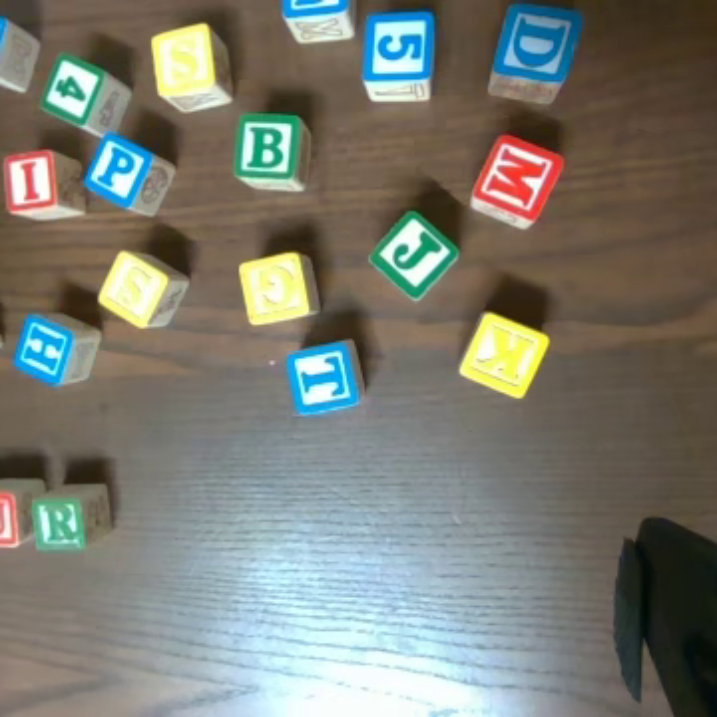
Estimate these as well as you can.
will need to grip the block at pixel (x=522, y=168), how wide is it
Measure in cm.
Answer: 3.0 cm or so.
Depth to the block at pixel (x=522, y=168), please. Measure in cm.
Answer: Around 27.6 cm.
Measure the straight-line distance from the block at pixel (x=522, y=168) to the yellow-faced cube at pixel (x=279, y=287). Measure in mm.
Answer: Somewhere around 119 mm.
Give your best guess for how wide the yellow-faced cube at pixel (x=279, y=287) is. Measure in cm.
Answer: Roughly 3.5 cm.
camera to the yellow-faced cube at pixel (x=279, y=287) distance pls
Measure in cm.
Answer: Approximately 30.8 cm.
